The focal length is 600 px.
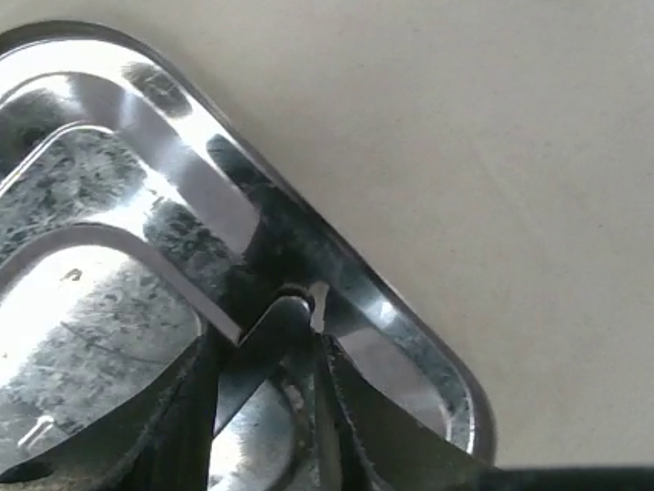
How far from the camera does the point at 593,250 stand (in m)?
0.15

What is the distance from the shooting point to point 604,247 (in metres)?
0.15

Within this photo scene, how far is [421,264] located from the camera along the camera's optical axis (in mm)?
150

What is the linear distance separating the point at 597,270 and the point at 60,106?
5.41 inches

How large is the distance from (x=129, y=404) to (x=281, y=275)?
57 mm

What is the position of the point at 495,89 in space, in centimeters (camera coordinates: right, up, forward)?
(4.0, 3.7, 14.3)

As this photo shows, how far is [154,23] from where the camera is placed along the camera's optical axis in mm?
132

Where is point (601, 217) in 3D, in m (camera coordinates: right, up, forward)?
(0.068, 0.007, 0.152)

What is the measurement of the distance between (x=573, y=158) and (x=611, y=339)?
5.0 centimetres

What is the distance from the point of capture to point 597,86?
0.477 ft

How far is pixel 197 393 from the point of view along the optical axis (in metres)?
0.11

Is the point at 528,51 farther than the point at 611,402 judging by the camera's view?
No

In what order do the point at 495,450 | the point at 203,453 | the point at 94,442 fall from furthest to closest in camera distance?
the point at 495,450 > the point at 203,453 > the point at 94,442

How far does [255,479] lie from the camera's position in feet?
0.52

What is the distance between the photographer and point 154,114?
135 millimetres

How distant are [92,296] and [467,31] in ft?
0.36

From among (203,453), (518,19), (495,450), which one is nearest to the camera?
(203,453)

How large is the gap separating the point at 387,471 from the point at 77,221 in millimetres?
102

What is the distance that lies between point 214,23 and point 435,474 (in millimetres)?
107

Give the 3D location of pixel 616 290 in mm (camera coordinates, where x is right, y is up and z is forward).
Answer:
(75, -12, 157)

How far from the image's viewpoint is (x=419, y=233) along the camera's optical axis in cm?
14.9

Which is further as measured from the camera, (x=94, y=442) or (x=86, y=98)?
(x=86, y=98)
